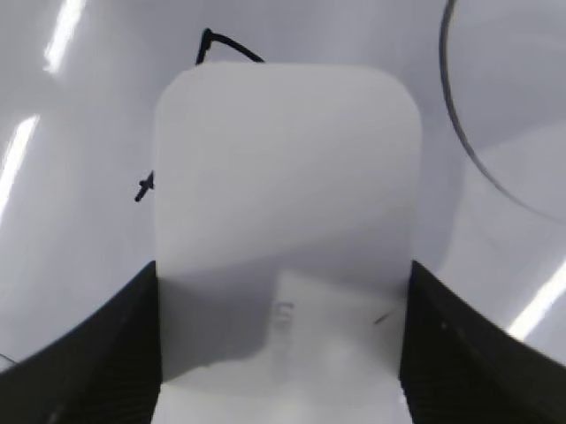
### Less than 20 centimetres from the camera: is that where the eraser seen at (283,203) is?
Yep

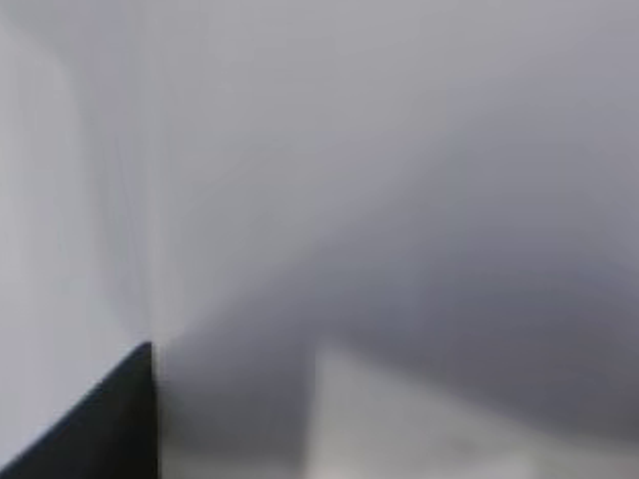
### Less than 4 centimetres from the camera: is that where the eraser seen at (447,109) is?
Nope

